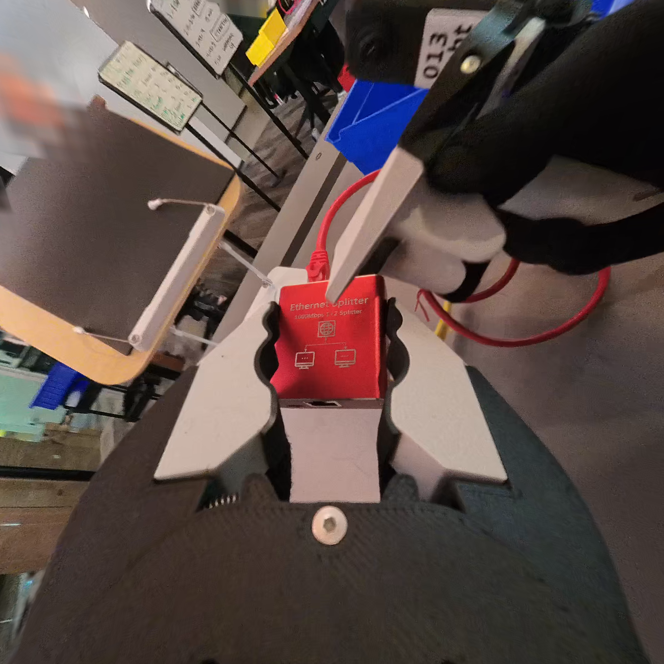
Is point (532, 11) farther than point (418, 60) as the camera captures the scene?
No

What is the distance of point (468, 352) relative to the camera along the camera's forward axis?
247 mm

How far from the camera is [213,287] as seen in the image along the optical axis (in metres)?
3.04

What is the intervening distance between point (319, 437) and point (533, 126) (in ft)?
1.01

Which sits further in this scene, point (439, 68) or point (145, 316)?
point (145, 316)

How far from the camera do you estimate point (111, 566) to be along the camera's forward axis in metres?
0.05

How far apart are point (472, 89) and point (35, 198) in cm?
57.4

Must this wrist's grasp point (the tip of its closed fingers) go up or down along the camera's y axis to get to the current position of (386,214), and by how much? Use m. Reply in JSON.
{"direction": "up", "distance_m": 0.032}

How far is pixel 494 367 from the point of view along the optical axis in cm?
22.9

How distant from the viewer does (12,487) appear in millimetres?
2366

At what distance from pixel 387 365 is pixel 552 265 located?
0.344 ft

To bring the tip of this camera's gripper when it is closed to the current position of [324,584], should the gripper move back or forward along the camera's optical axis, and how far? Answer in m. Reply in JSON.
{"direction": "back", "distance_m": 0.109}

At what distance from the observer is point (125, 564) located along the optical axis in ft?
0.16

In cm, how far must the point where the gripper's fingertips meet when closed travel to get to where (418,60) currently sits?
15.1

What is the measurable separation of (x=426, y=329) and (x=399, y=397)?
0.127 ft

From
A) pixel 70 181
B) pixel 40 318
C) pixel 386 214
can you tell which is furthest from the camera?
pixel 70 181

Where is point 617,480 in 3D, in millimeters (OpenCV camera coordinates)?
(165, 86, 161)

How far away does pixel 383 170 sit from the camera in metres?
0.11

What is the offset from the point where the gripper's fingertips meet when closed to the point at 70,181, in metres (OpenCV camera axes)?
(-0.372, -0.199, 0.245)

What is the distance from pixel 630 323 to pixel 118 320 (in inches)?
20.13

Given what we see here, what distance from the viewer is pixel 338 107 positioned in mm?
694

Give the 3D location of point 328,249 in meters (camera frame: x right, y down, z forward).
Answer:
(-0.007, -0.139, 0.469)

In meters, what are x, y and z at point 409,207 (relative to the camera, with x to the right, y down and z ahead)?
(0.032, -0.051, 0.115)

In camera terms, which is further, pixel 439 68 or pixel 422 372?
pixel 439 68

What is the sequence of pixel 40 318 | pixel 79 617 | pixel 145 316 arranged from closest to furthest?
pixel 79 617 → pixel 145 316 → pixel 40 318

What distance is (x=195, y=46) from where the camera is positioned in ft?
4.23

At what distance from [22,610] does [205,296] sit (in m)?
3.49
